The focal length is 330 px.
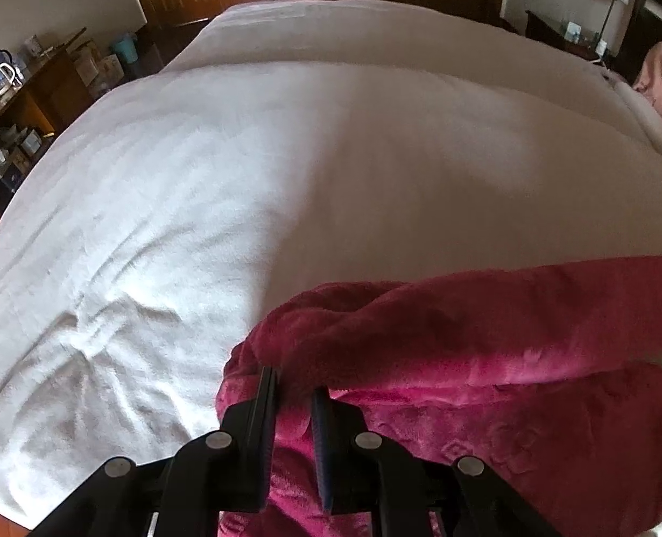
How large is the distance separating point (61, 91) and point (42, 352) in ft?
6.10

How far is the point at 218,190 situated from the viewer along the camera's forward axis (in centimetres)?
39.3

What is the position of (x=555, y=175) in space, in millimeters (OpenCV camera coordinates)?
(332, -141, 394)

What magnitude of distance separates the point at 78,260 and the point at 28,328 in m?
0.13

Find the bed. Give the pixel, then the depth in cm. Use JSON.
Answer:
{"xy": [270, 179], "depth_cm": 39.5}

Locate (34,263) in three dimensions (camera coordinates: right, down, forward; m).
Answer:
(-0.441, -0.019, 0.352)

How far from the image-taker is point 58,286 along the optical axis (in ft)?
1.14

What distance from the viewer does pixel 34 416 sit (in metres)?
0.27

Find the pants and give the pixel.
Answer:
(485, 367)

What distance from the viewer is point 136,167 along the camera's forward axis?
0.41m

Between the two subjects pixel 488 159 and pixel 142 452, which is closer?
pixel 142 452

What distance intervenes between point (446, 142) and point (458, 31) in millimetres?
989

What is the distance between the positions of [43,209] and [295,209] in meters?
0.42

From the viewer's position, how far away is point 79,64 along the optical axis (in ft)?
4.65

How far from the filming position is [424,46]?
2.807ft

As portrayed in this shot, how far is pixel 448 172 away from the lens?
39.0 centimetres

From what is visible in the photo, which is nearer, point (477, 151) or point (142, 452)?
point (142, 452)

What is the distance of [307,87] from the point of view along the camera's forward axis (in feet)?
1.49
